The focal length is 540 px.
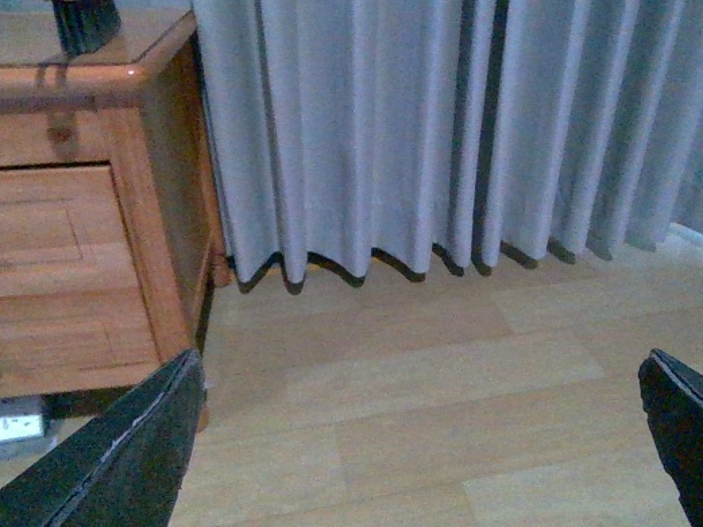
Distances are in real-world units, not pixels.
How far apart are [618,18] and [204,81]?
0.695 m

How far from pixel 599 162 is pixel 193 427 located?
1072 mm

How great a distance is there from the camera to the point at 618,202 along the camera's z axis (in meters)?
1.082

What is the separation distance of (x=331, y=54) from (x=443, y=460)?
25.42 inches

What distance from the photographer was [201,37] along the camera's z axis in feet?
2.642

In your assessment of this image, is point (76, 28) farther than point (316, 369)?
No

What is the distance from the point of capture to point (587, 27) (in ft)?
2.943

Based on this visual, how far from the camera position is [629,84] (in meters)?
0.964

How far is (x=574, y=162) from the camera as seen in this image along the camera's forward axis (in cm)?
104.2

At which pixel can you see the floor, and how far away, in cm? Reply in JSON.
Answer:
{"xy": [454, 444], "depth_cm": 76.9}

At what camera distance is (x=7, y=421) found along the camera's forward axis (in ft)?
2.366

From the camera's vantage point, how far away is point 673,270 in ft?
3.624

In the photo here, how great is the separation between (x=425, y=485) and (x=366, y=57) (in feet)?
2.065

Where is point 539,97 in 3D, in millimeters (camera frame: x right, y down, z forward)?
(338, -299, 943)

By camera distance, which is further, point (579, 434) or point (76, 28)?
point (579, 434)

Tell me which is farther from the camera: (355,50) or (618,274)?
(618,274)

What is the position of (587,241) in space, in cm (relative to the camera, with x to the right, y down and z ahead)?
(53.4, -4.9, 118.9)

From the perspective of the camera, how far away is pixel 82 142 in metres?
0.552
